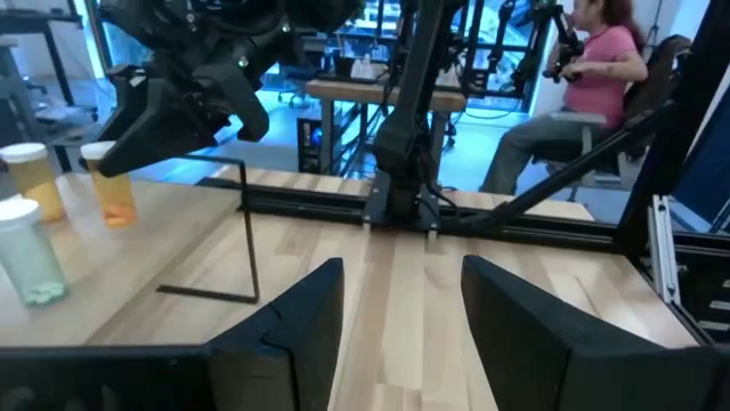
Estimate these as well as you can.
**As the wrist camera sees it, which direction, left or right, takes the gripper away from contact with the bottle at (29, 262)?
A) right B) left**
A)

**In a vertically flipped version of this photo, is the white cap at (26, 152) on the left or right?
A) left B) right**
A)

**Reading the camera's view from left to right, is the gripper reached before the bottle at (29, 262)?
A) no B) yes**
A)

